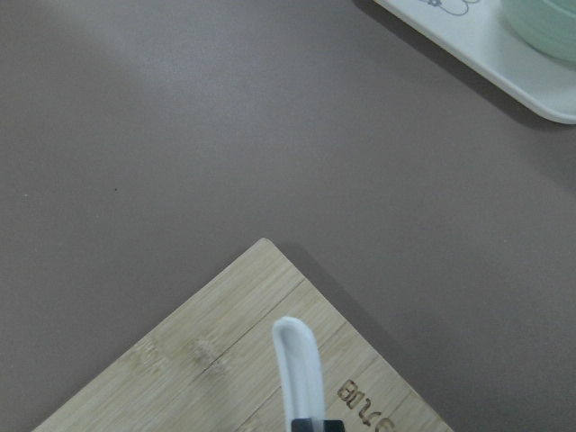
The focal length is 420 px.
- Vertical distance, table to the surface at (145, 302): 0.0 inches
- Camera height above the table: 9.2 inches
